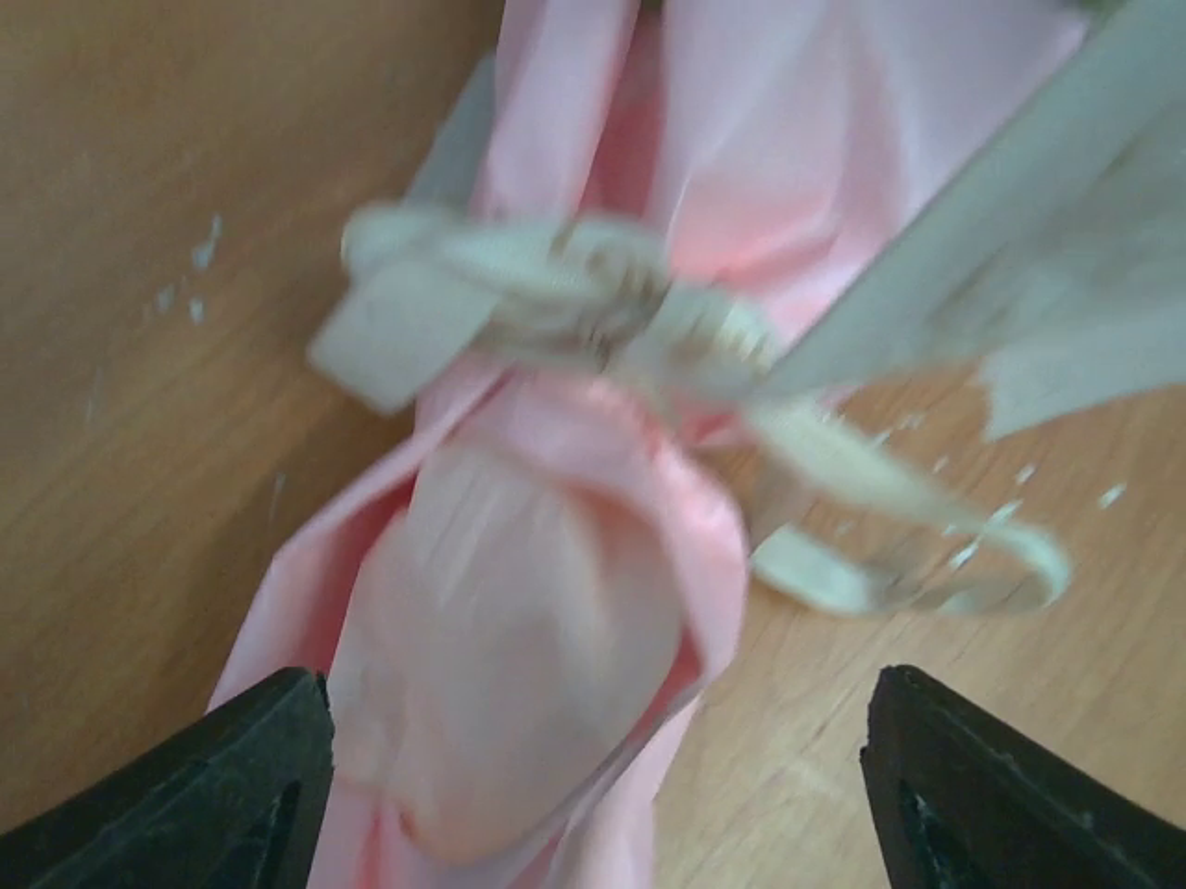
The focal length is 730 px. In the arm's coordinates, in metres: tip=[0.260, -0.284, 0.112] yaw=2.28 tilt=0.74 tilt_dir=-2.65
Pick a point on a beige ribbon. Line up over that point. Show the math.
Beige ribbon: at (579, 297)
Going straight down, the gripper lands at: (565, 701)
Gap right in the picture ~ 0.001 m
Gap up in the picture ~ 0.070 m
Picture right, in the arm's axes = (cos(yaw), sin(yaw)) = (cos(2.28), sin(2.28)) = (-0.651, 0.759)
Picture up, in the arm's axes = (-sin(yaw), cos(yaw)) = (-0.759, -0.651)
Move = gap right * picture right + gap up * picture up = 0.001 * (-0.651, 0.759) + 0.070 * (-0.759, -0.651) = (-0.054, -0.045) m
Target = tip + move = (0.260, -0.284) + (-0.054, -0.045) = (0.206, -0.329) m
Length of the move = sqrt((-0.054)**2 + (-0.045)**2) = 0.070 m
Lined up to begin with (within 0.02 m)? 0.070 >= 0.02, so no
